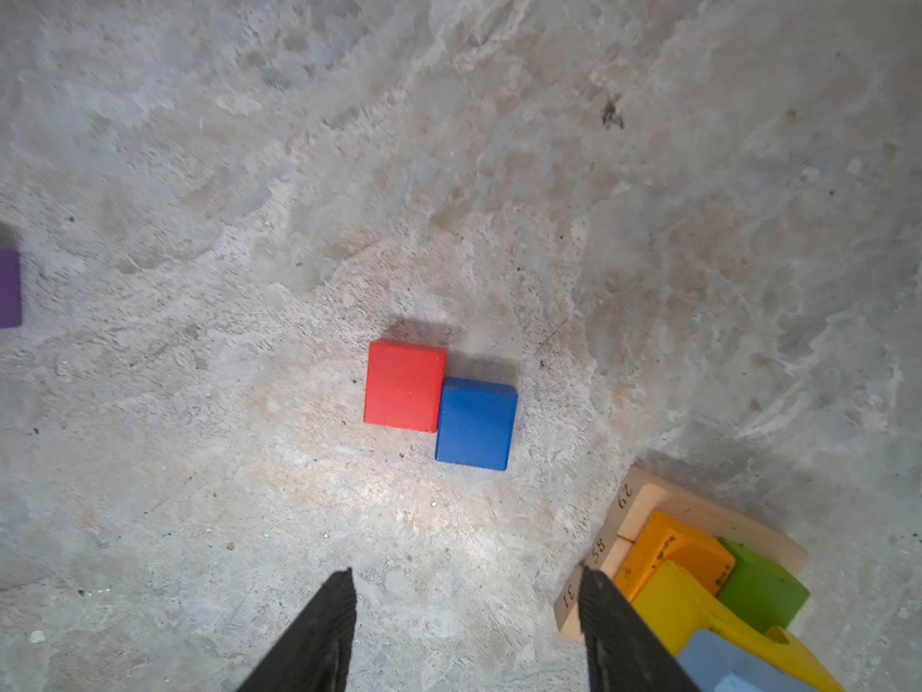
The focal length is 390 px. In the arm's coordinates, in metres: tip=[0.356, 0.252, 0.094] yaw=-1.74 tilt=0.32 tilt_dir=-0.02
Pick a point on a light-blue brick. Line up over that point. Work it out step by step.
Light-blue brick: pixel (722, 665)
Where the gripper would land: (470, 467)
Error right in the picture ≈ 0.070 m
Error up in the picture ≈ -0.025 m
Picture right, in the arm's axes = (cos(yaw), sin(yaw)) = (cos(-1.74), sin(-1.74)) = (-0.168, -0.986)
Picture up, in the arm's axes = (-sin(yaw), cos(yaw)) = (0.986, -0.168)
Move = error right · picture right + error up · picture up = 0.070 · (-0.168, -0.986) + (-0.025) · (0.986, -0.168) = (-0.036, -0.065) m
Goal = tip + move = (0.356, 0.252) + (-0.036, -0.065) = (0.320, 0.187) m
Length of the move = √((-0.036)² + (-0.065)²) = 0.074 m
Lined up already (within 0.02 m)? 0.074 ≥ 0.02, so no
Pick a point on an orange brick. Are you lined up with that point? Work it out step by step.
Orange brick: pixel (674, 551)
Where the gripper would land: (470, 467)
Error right in the picture ≈ 0.076 m
Error up in the picture ≈ -0.018 m
Picture right, in the arm's axes = (cos(yaw), sin(yaw)) = (cos(-1.74), sin(-1.74)) = (-0.168, -0.986)
Picture up, in the arm's axes = (-sin(yaw), cos(yaw)) = (0.986, -0.168)
Move = error right · picture right + error up · picture up = 0.076 · (-0.168, -0.986) + (-0.018) · (0.986, -0.168) = (-0.031, -0.072) m
Goal = tip + move = (0.356, 0.252) + (-0.031, -0.072) = (0.325, 0.180) m
Length of the move = √((-0.031)² + (-0.072)²) = 0.078 m
Lined up (within 0.02 m)? 0.078 ≥ 0.02, so no
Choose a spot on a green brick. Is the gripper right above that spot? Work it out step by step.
Green brick: pixel (760, 590)
Where the gripper would land: (470, 467)
Error right in the picture ≈ 0.109 m
Error up in the picture ≈ -0.032 m
Picture right, in the arm's axes = (cos(yaw), sin(yaw)) = (cos(-1.74), sin(-1.74)) = (-0.168, -0.986)
Picture up, in the arm's axes = (-sin(yaw), cos(yaw)) = (0.986, -0.168)
Move = error right · picture right + error up · picture up = 0.109 · (-0.168, -0.986) + (-0.032) · (0.986, -0.168) = (-0.050, -0.102) m
Goal = tip + move = (0.356, 0.252) + (-0.050, -0.102) = (0.306, 0.150) m
Length of the move = √((-0.050)² + (-0.102)²) = 0.114 m
Lined up (within 0.02 m)? 0.114 ≥ 0.02, so no
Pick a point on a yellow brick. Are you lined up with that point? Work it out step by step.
Yellow brick: pixel (693, 606)
Where the gripper would land: (470, 467)
Error right in the picture ≈ 0.073 m
Error up in the picture ≈ -0.024 m
Picture right, in the arm's axes = (cos(yaw), sin(yaw)) = (cos(-1.74), sin(-1.74)) = (-0.168, -0.986)
Picture up, in the arm's axes = (-sin(yaw), cos(yaw)) = (0.986, -0.168)
Move = error right · picture right + error up · picture up = 0.073 · (-0.168, -0.986) + (-0.024) · (0.986, -0.168) = (-0.036, -0.068) m
Goal = tip + move = (0.356, 0.252) + (-0.036, -0.068) = (0.320, 0.184) m
Length of the move = √((-0.036)² + (-0.068)²) = 0.077 m
Lined up (within 0.02 m)? 0.077 ≥ 0.02, so no
